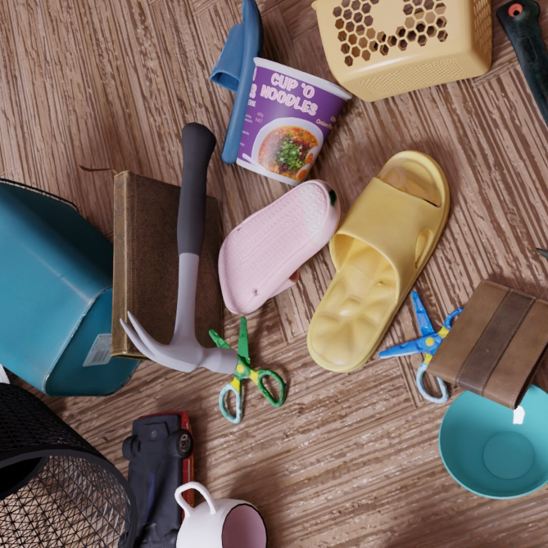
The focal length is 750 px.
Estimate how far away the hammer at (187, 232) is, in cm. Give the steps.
Edge pixels: (190, 123), (216, 373)
Physical size across the line of sight: about 28.7 cm
Size in pixels = sqrt((216 - 190)^2 + (373 - 123)^2) = 251 px
Depth = focal length * physical size / size in pixels = 750 * 28.7 / 251 = 85.8 cm
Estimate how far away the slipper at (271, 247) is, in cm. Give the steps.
Edge pixels: (220, 287), (340, 207)
Physical size across the line of sight: about 16.4 cm
Size in pixels = sqrt((340 - 220)^2 + (287 - 207)^2) = 144 px
Depth = focal length * physical size / size in pixels = 750 * 16.4 / 144 = 85.4 cm
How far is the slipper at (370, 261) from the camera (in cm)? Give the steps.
Edge pixels: (433, 159), (316, 363)
Physical size across the line of sight: about 25.6 cm
Size in pixels = sqrt((433 - 316)^2 + (363 - 159)^2) = 235 px
Depth = focal length * physical size / size in pixels = 750 * 25.6 / 235 = 81.7 cm
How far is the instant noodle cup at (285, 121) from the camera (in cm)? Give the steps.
Edge pixels: (305, 72), (269, 178)
Physical size across the line of sight: about 13.1 cm
Size in pixels = sqrt((305 - 269)^2 + (178 - 72)^2) = 112 px
Depth = focal length * physical size / size in pixels = 750 * 13.1 / 112 = 87.7 cm
